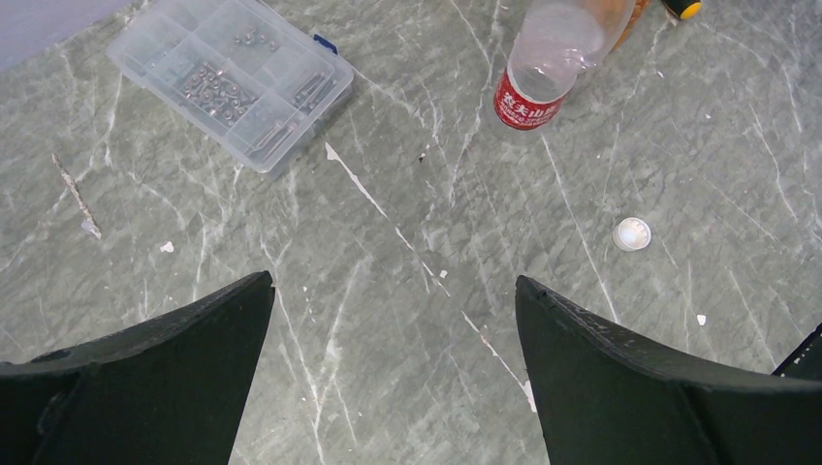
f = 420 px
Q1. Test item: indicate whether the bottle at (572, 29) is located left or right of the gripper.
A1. right

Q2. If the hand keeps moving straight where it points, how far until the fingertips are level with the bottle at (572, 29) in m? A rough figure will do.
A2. 0.22 m

